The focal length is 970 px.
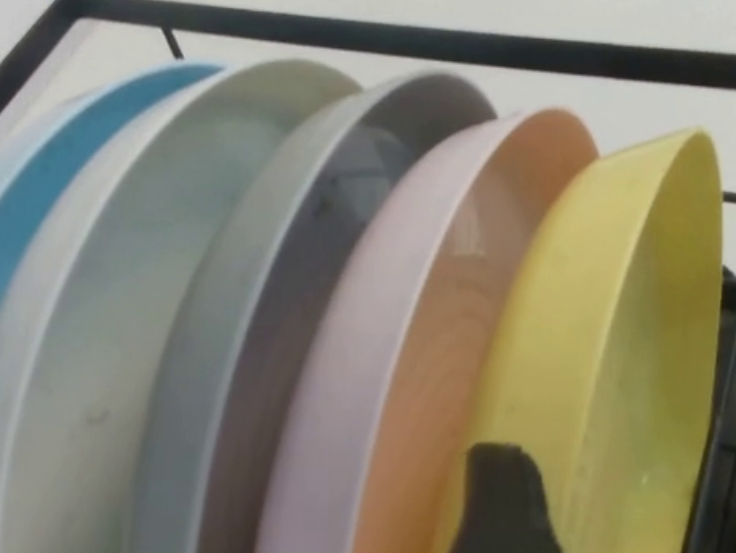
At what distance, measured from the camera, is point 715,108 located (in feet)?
1.405

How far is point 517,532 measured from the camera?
3.50 inches

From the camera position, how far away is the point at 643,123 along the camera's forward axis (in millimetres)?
434

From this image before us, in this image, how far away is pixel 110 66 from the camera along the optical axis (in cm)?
57.3
